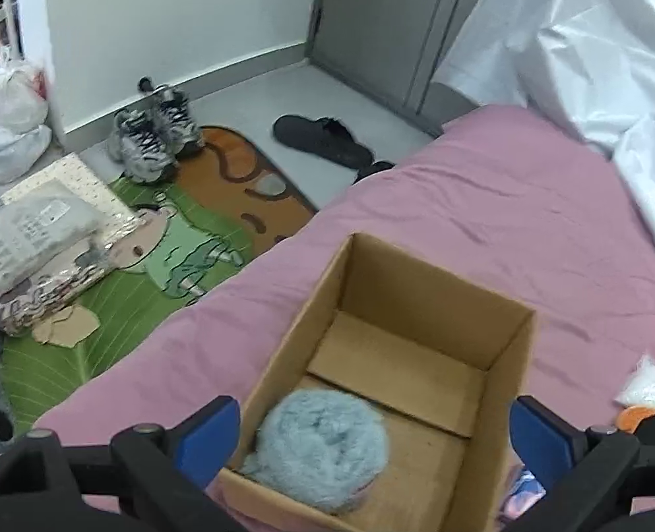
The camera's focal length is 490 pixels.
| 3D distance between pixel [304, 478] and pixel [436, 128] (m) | 1.34 |
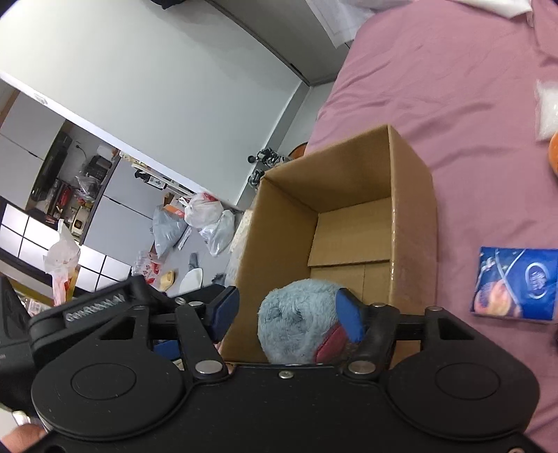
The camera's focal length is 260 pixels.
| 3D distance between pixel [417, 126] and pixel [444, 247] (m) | 0.15 |
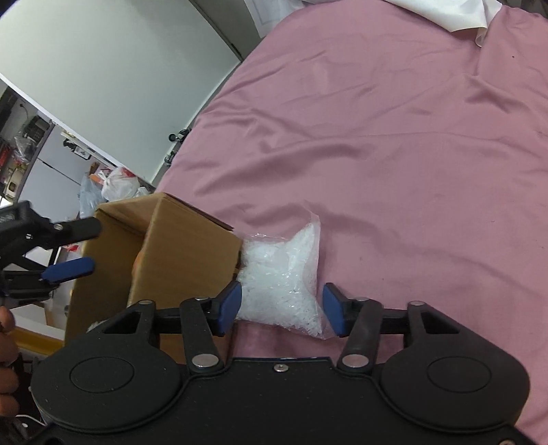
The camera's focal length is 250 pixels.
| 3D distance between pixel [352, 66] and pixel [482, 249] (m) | 0.24 |
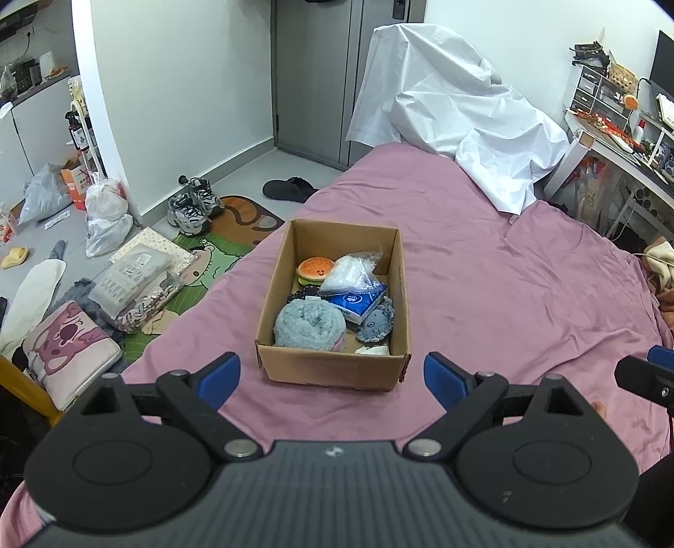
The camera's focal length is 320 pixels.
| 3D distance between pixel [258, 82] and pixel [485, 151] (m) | 1.22 |
